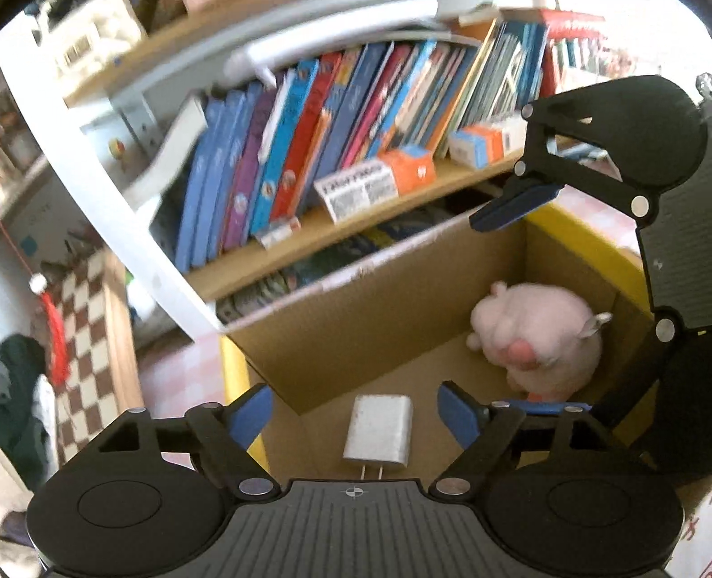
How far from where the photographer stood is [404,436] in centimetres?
21.2

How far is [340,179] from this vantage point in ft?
1.29

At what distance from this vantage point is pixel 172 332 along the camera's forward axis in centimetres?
43.6

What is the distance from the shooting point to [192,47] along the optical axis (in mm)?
281

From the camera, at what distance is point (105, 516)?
38 mm

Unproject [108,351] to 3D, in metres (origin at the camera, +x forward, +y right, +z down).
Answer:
(0.278, -0.260, 0.062)

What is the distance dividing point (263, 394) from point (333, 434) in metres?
0.15

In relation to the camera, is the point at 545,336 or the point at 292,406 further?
the point at 292,406

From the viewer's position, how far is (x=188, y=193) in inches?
14.54

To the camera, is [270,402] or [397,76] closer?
[270,402]

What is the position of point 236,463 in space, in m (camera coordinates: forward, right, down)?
(0.066, -0.027, 0.039)

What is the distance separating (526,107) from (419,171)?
0.914 ft

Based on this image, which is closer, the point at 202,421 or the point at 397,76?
the point at 202,421

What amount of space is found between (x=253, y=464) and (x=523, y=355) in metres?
0.16

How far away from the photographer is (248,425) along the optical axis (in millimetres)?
110

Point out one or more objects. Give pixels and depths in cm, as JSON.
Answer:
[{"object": "chessboard", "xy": [81, 320], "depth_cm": 29.8}, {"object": "white plug charger", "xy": [380, 433], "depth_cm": 21.5}, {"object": "white bookshelf", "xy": [124, 228], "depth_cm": 28.0}, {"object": "open cardboard box", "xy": [355, 302], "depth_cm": 21.7}, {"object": "pink plush toy", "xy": [539, 338], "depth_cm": 17.0}]

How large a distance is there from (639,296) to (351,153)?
1.176 ft

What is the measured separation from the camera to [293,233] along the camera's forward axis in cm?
41.1
